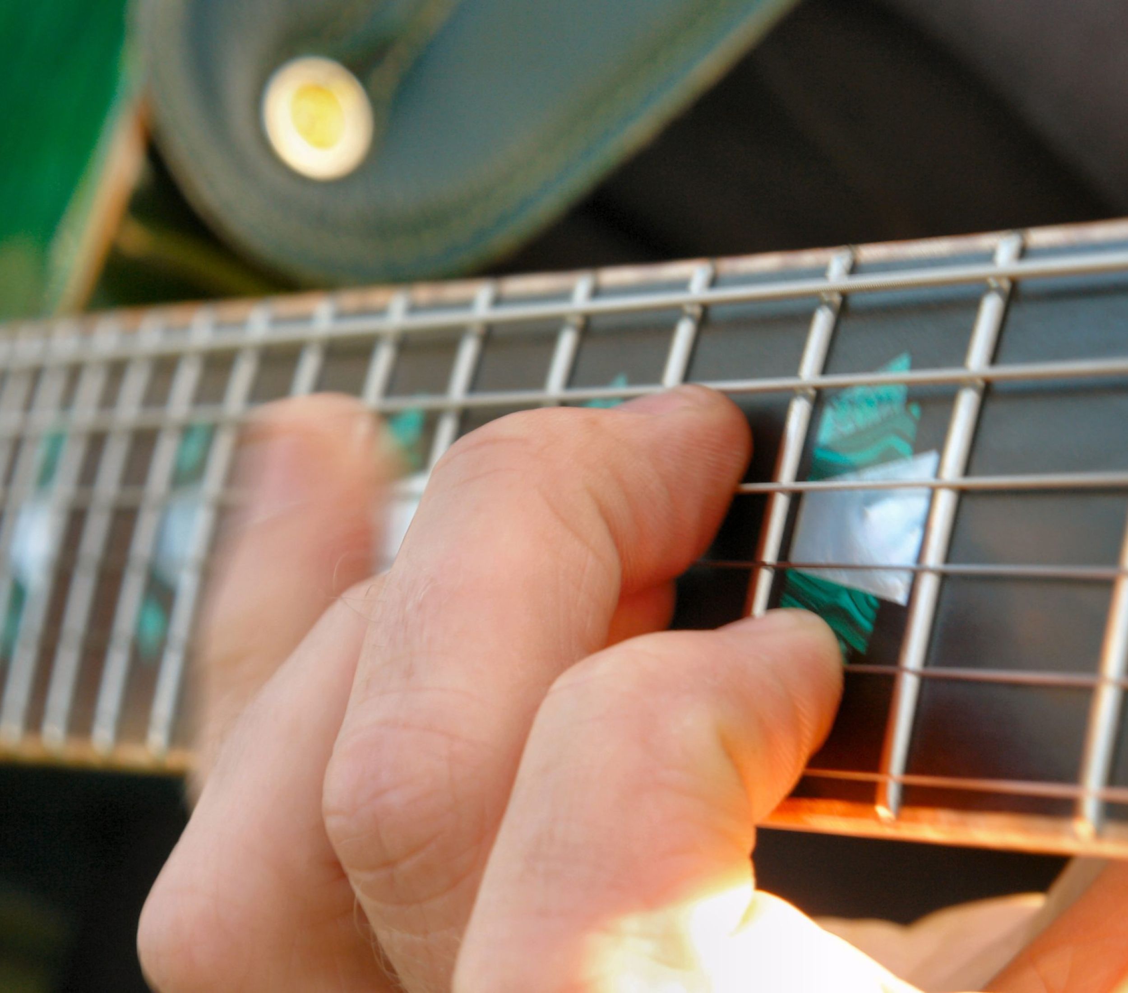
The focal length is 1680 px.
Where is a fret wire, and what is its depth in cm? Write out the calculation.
Location: (940, 533)
Edge pixels: (881, 813), (1012, 235)
Size in the image = √((1012 - 881)² + (813 - 235)²) = 593 px
Real size ≈ 4.8 cm
Distance = focal length × real size / size in the image = 1680 × 4.8 / 593 = 13.6 cm
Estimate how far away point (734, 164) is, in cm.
20.4
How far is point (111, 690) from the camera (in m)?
0.214
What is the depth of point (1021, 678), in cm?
13.1
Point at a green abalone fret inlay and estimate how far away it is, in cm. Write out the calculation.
Location: (173, 542)
Edge pixels: (145, 664), (200, 424)
Size in the image = √((200 - 145)² + (664 - 424)²) = 246 px
Real size ≈ 3.1 cm
Distance = focal length × real size / size in the image = 1680 × 3.1 / 246 = 21.2 cm
